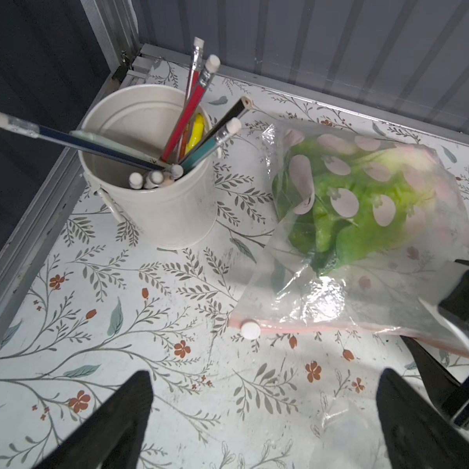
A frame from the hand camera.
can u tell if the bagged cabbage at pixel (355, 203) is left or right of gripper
right

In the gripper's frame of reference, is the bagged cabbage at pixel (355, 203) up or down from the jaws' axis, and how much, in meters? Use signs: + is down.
-0.011

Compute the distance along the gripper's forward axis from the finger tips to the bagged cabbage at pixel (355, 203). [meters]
0.142

